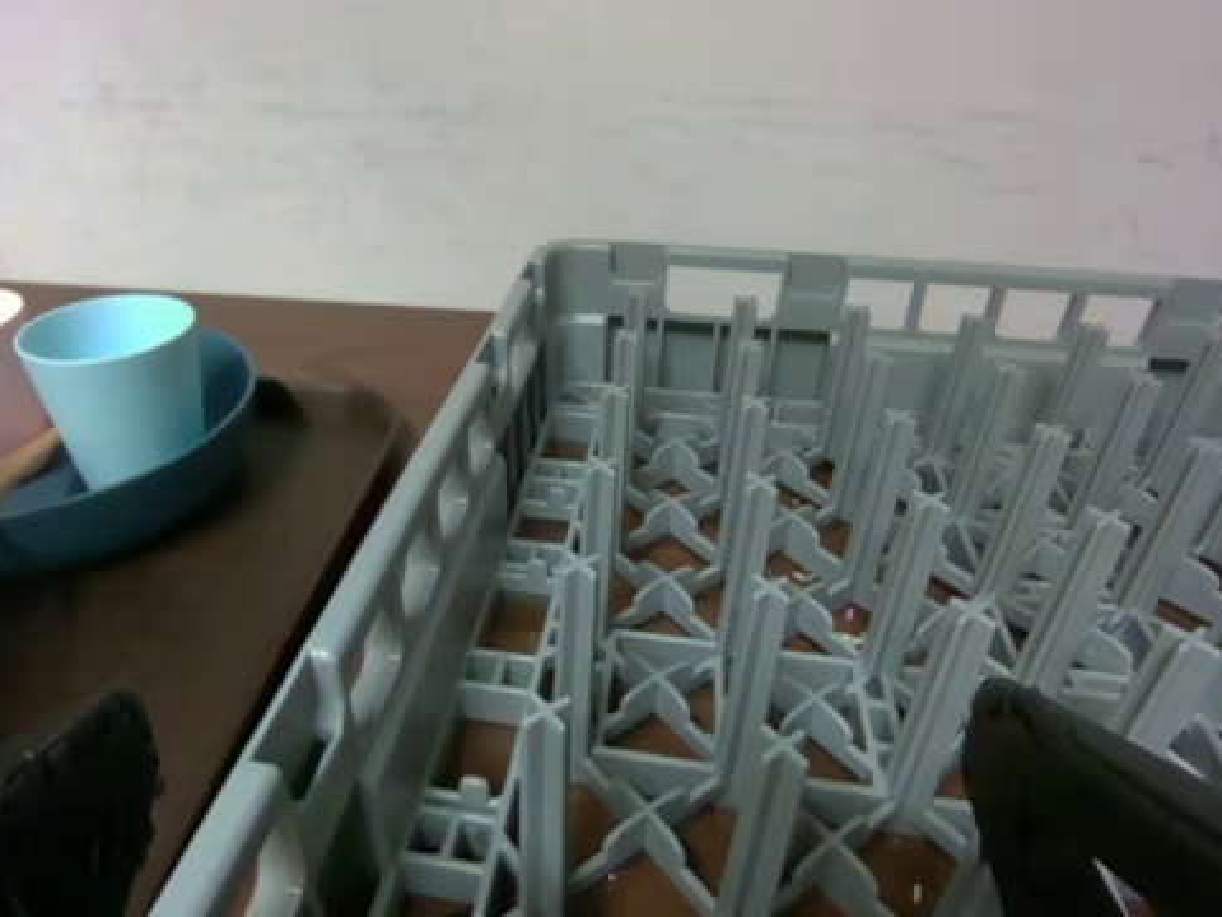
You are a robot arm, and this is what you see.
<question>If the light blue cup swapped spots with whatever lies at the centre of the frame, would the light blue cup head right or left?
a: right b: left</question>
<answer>a</answer>
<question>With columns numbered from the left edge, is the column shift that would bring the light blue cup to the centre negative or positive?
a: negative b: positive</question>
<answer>b</answer>
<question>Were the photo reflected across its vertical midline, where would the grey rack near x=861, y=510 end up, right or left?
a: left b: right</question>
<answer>a</answer>
